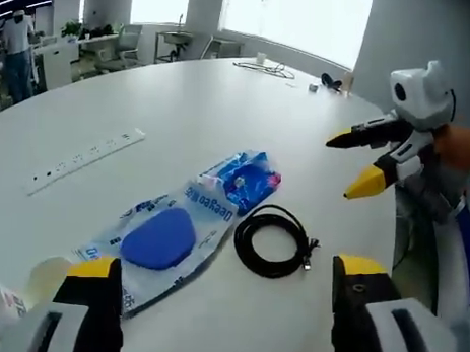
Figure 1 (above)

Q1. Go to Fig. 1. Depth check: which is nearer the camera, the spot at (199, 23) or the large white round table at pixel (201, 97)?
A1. the large white round table at pixel (201, 97)

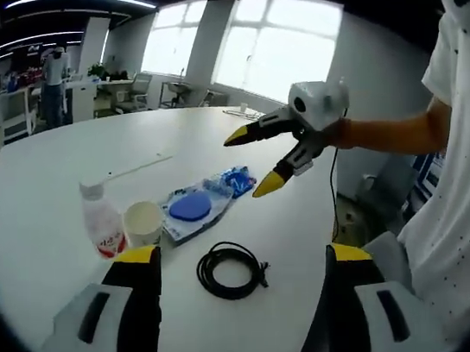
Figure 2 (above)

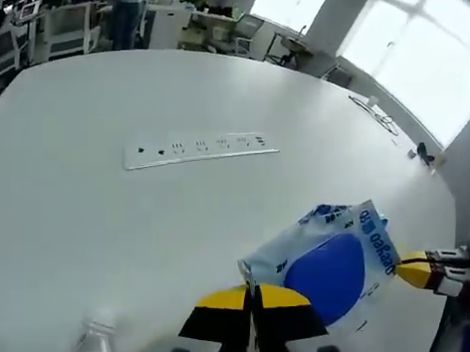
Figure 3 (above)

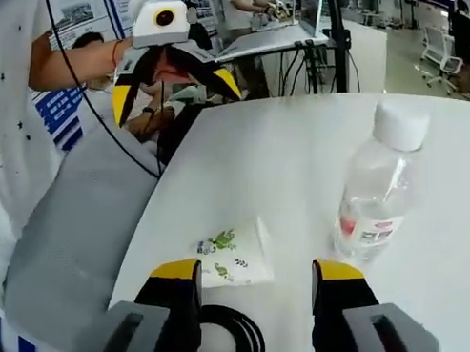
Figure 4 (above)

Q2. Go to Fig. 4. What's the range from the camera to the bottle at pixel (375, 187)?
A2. 3.8 in

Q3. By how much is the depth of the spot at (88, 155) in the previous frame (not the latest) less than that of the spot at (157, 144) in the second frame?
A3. 15.6 in

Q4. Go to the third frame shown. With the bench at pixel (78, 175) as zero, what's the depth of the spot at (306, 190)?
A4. 4.7 in

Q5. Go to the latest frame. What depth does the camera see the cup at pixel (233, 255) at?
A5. 6.8 in

